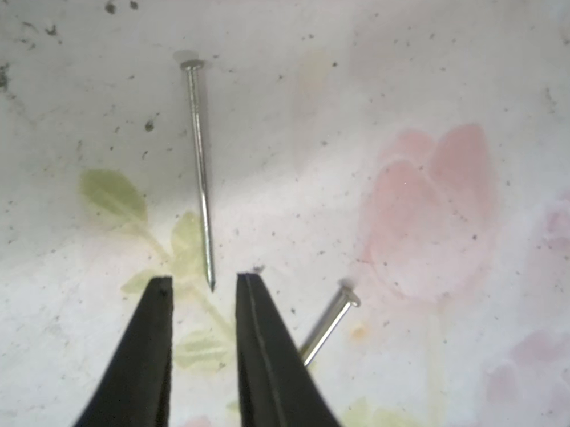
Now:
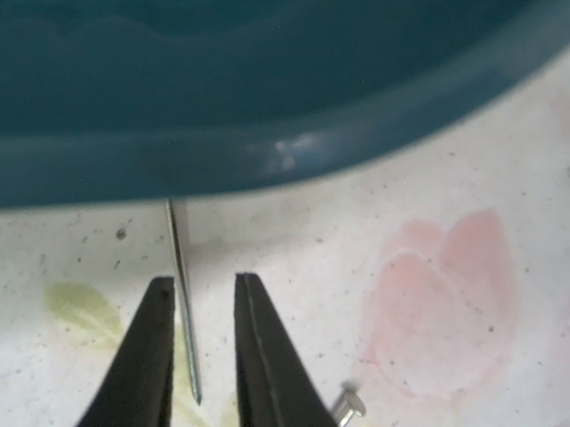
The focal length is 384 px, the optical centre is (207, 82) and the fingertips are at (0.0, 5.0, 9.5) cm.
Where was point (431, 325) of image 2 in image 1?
[421, 229]
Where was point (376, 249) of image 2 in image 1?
[374, 154]
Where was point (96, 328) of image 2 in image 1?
[124, 214]
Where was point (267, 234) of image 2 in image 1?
[278, 135]
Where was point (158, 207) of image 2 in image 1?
[183, 103]
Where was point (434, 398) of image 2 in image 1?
[422, 300]
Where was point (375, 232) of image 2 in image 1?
[373, 138]
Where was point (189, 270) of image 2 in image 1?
[208, 163]
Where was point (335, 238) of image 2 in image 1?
[338, 141]
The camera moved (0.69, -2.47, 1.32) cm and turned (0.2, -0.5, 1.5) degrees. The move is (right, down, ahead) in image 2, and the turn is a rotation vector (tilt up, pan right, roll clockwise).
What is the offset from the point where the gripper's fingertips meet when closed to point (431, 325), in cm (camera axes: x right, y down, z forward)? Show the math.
In image 1: (421, 229)
Lens distortion: small
With the camera's turn undone = (421, 229) rotated by (-0.2, 0.5, -1.5) degrees = (430, 226)
Shift in y = 226 − 325 = -99 px
Pixels from centre = 226 − 82 = 144 px
Depth = (focal length × move down − pixels from centre × move ahead) ÷ shift = (384 × (-2.47) − 144 × 1.32) ÷ (-99) = (-948.48 − 190.08) ÷ (-99) = -1138.56 ÷ (-99) = 11.5 cm
Right of the camera ≈ 6.7 cm
Down from the camera ≈ 6.8 cm
From the fingertips = (right, down, depth) − fingertips = (6.7, 6.8, 11.5) − (0.0, 5.0, 9.5) = (6.7, 1.8, 2.0) cm
Would closing now pinch that exact spot? no
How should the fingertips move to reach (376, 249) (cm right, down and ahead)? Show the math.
In image 1: (374, 154)
Lens distortion: small
With the camera's turn undone = (374, 154) rotated by (-0.2, 0.5, -1.5) degrees = (380, 151)
Shift in y = 151 − 249 = -98 px
Pixels from centre = 151 − 82 = 69 px
Depth = (focal length × move down − pixels from centre × move ahead) ÷ shift = (384 × (-2.47) − 69 × 1.32) ÷ (-98) = (-948.48 − 91.08) ÷ (-98) = -1039.56 ÷ (-98) = 10.6 cm
Right of the camera ≈ 4.7 cm
Down from the camera ≈ 4.3 cm
From the fingertips = (right, down, depth) − fingertips = (4.7, 4.3, 10.6) − (0.0, 5.0, 9.5) = (4.7, -0.7, 1.1) cm
Would closing now pinch that exact spot? maybe
